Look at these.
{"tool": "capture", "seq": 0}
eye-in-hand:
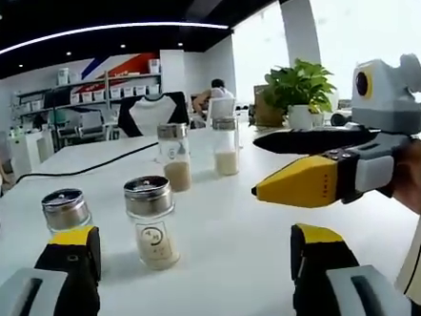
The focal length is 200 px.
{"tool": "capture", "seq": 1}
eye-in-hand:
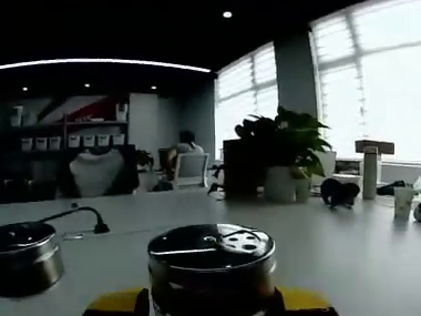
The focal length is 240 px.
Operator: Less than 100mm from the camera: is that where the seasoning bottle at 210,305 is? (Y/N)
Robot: Y.
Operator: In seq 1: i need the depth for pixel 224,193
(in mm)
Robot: 1071mm.
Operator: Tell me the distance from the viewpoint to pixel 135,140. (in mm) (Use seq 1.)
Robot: 4943mm.
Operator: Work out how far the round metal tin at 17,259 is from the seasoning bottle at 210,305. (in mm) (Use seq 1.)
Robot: 87mm.
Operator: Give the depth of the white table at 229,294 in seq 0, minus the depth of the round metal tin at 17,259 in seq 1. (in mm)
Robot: 78mm.
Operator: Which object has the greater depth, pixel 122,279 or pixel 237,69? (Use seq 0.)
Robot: Pixel 237,69.
